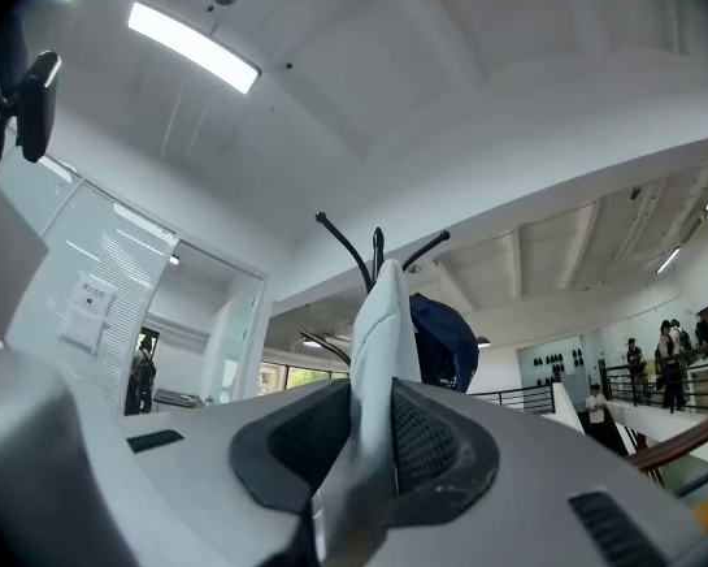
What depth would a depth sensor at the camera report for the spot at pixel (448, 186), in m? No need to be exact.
Approximately 1.0 m.
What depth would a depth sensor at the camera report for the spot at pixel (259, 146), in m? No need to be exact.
Approximately 1.8 m.
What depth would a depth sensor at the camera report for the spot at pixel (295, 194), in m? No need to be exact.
Approximately 2.4 m.
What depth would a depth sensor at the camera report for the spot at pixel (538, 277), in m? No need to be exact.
Approximately 3.5 m.
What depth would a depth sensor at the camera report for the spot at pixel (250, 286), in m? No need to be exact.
Approximately 2.0 m.
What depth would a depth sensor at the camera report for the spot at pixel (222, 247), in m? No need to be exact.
Approximately 1.7 m.
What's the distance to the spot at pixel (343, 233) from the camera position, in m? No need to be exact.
Approximately 1.6 m.
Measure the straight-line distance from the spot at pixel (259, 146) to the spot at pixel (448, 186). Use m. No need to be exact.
Approximately 2.1 m.
